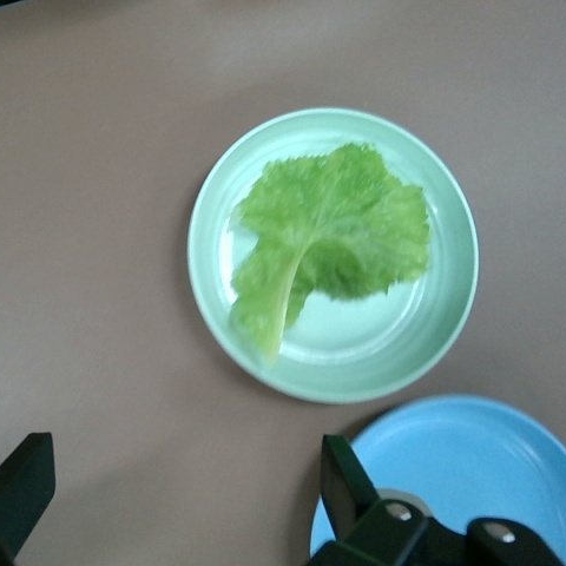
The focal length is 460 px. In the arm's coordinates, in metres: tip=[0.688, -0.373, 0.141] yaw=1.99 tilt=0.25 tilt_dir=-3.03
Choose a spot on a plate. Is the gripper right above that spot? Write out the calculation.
Plate: pixel (349, 350)
Where the gripper would land: (185, 412)
Error right in the picture ≈ 0.113 m
Error up in the picture ≈ 0.039 m
Picture right, in the arm's axes = (cos(yaw), sin(yaw)) = (cos(1.99), sin(1.99)) = (-0.407, 0.913)
Picture up, in the arm's axes = (-sin(yaw), cos(yaw)) = (-0.913, -0.407)
Move = error right × picture right + error up × picture up = 0.113 × (-0.407, 0.913) + 0.039 × (-0.913, -0.407) = (-0.082, 0.087) m
New position = tip + move = (0.688, -0.373) + (-0.082, 0.087) = (0.606, -0.286) m
Distance to move = √((-0.082)² + 0.087²) = 0.120 m
Lined up (within 0.02 m)? 0.120 ≥ 0.02, so no
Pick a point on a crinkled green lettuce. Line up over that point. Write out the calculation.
Crinkled green lettuce: pixel (342, 229)
Where the gripper would land: (185, 412)
Error right in the picture ≈ 0.106 m
Error up in the picture ≈ 0.120 m
Picture right, in the arm's axes = (cos(yaw), sin(yaw)) = (cos(1.99), sin(1.99)) = (-0.407, 0.913)
Picture up, in the arm's axes = (-sin(yaw), cos(yaw)) = (-0.913, -0.407)
Move = error right × picture right + error up × picture up = 0.106 × (-0.407, 0.913) + 0.120 × (-0.913, -0.407) = (-0.153, 0.048) m
New position = tip + move = (0.688, -0.373) + (-0.153, 0.048) = (0.535, -0.325) m
Distance to move = √((-0.153)² + 0.048²) = 0.160 m
Lined up already (within 0.02 m)? 0.160 ≥ 0.02, so no
